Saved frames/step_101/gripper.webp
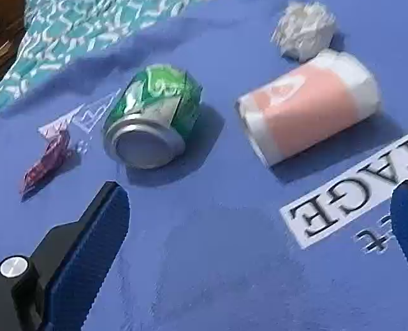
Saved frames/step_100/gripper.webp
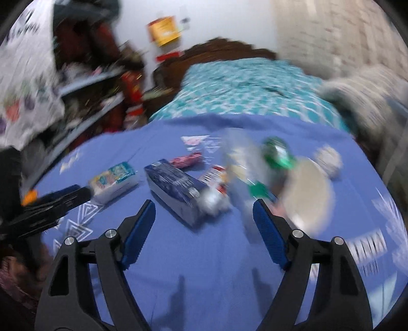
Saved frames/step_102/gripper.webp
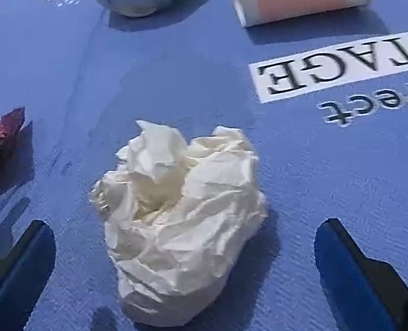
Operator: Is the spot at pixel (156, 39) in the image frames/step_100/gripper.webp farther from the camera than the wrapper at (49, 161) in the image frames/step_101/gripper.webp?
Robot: Yes.
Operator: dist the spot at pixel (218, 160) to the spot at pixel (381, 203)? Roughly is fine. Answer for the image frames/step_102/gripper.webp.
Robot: 7 cm.
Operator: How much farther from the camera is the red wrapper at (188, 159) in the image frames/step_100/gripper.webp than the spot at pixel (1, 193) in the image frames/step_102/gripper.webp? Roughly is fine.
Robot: 14 cm.
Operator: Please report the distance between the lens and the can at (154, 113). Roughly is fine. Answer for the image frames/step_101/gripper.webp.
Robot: 30 cm.
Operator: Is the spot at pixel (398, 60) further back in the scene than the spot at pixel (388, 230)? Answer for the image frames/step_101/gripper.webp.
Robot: Yes.
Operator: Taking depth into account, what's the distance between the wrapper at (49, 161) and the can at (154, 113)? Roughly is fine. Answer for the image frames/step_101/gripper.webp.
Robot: 16 cm.
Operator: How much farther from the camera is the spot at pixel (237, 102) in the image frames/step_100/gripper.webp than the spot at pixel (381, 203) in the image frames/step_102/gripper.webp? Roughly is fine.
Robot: 63 cm.
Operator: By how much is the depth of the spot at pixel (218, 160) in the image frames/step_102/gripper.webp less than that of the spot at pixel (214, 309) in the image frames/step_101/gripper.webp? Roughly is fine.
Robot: 9 cm.
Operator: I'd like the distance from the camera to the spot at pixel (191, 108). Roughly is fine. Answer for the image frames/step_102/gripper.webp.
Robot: 20 cm.
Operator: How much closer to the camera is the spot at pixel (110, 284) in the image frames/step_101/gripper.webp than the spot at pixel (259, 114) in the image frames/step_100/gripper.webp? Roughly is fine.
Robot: 22 cm.
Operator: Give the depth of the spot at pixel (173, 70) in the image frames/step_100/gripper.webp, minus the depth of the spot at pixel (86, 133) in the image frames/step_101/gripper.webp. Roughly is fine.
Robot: 139 cm.
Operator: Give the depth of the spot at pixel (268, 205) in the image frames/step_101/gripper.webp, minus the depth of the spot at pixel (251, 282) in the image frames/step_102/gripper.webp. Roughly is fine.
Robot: 11 cm.
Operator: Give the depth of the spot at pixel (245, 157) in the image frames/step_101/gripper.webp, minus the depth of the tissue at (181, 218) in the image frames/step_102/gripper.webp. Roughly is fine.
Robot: 18 cm.
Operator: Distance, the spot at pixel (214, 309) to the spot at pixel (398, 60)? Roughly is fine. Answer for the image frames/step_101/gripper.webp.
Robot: 24 cm.
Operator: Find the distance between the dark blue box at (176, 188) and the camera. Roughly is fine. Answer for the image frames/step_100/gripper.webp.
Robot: 21 cm.
